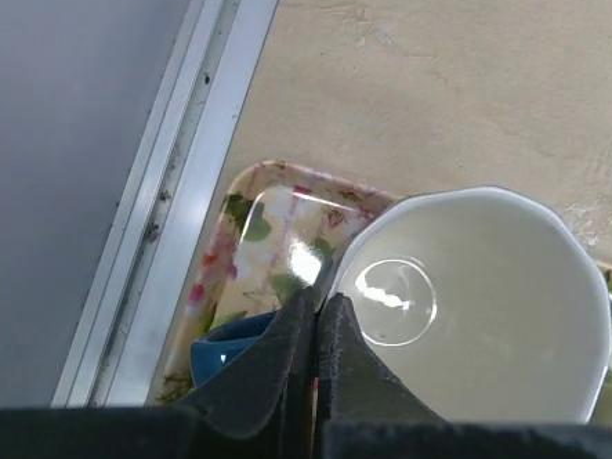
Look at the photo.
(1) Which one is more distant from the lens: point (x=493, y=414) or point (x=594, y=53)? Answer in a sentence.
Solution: In terms of distance to the camera, between point (x=493, y=414) and point (x=594, y=53) the larger belongs to point (x=594, y=53).
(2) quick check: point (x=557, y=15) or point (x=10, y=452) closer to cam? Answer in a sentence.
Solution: Looking at point (x=557, y=15) and point (x=10, y=452), the camera sits closer to point (x=10, y=452).
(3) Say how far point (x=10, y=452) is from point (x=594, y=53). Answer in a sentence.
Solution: Point (x=10, y=452) and point (x=594, y=53) are 301 millimeters apart.
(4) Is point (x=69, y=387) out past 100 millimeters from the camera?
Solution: Yes
